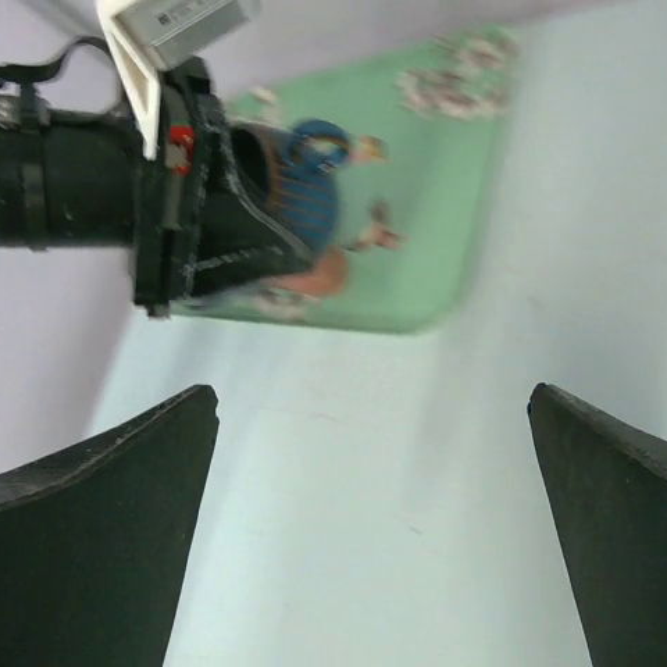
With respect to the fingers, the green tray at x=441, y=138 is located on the right.
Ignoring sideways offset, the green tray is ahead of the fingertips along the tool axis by 15 inches.
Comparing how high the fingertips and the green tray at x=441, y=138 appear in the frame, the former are lower.
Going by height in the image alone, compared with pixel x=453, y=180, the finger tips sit lower.
